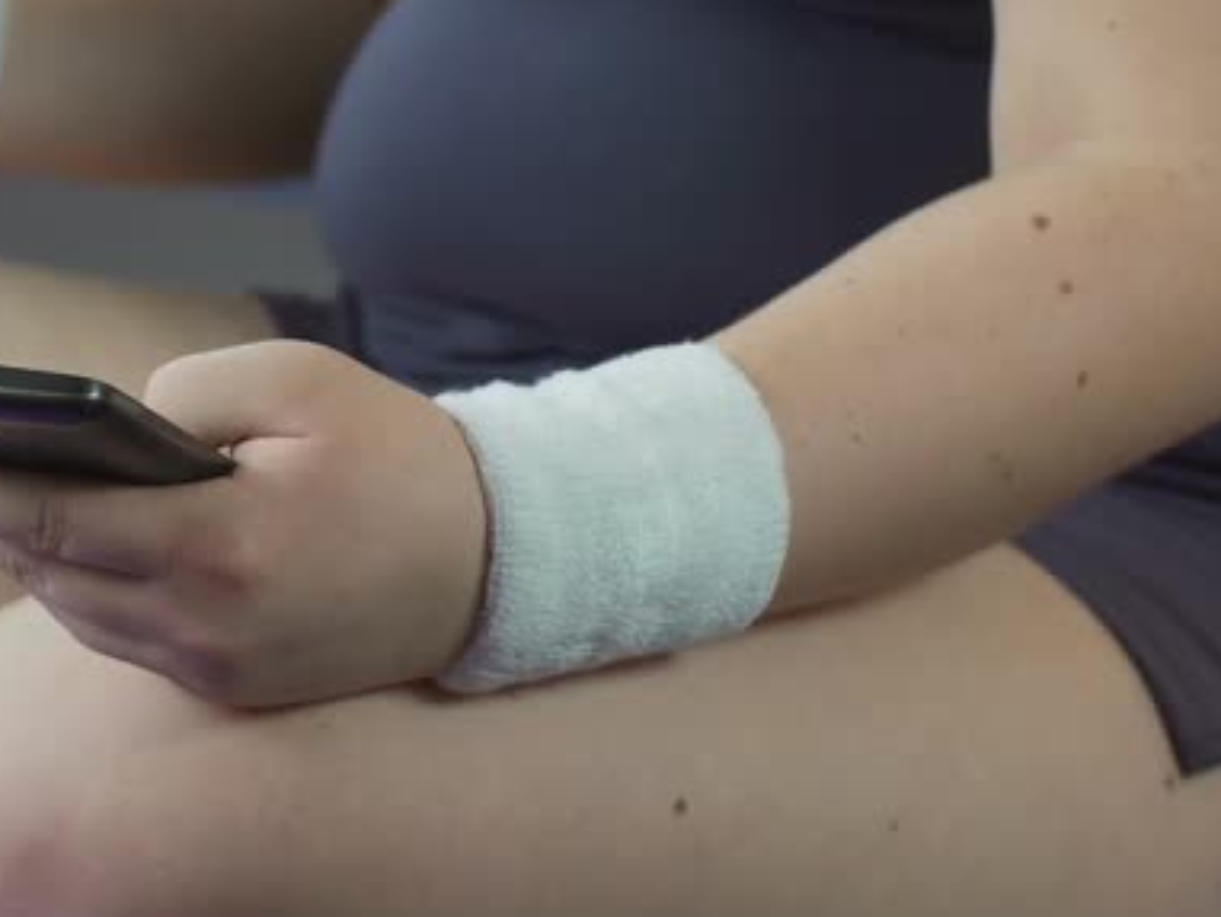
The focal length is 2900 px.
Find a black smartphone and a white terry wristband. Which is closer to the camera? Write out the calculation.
Black smartphone: at (4, 416), depth ≈ 67.2 cm
White terry wristband: at (621, 512), depth ≈ 75.9 cm
Comparison: 67.2 < 75.9
Answer: black smartphone
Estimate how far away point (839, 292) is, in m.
0.811
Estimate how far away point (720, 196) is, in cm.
97.8
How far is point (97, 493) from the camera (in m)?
0.719
